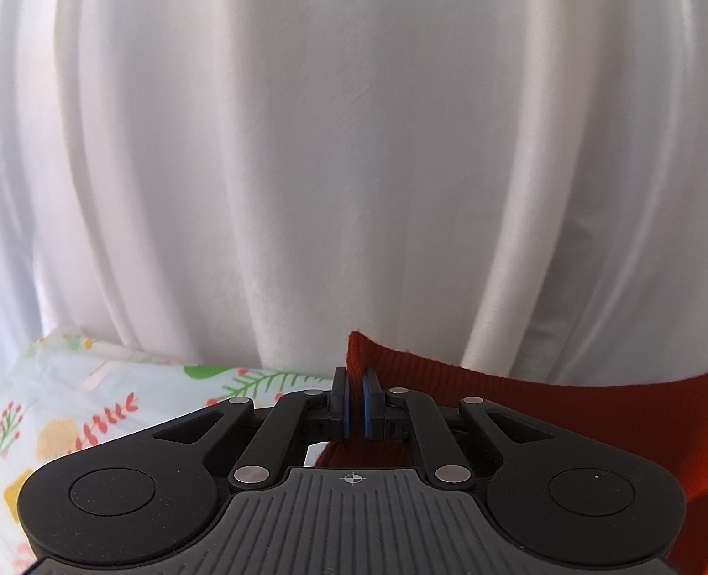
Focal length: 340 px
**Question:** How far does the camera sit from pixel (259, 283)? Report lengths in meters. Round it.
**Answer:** 0.28

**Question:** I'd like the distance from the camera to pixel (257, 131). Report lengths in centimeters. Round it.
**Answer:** 21

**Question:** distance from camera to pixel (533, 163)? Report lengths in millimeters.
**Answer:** 178

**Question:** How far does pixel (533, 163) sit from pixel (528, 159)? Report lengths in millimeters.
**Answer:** 4

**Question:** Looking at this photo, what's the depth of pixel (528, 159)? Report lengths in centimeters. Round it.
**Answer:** 18

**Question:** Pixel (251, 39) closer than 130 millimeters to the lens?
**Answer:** No

